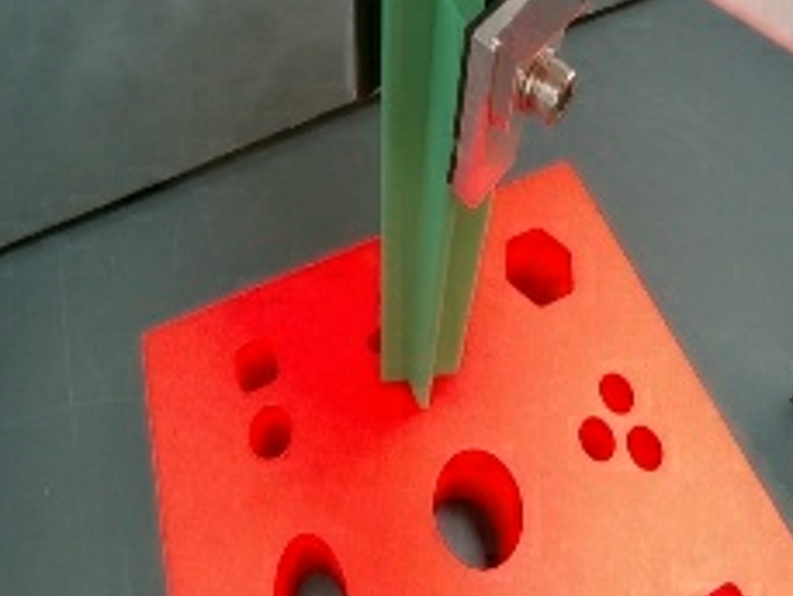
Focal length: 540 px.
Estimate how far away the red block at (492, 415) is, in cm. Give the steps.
Actual size ≈ 24.4 cm
Endpoints: (150, 415), (718, 415)
Size in pixels = 718 - 150 = 568 px
Depth = focal length * actual size / size in pixels = 540 * 24.4 / 568 = 23.2 cm
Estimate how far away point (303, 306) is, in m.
0.256
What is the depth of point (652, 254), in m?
0.336
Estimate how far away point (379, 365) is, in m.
0.242
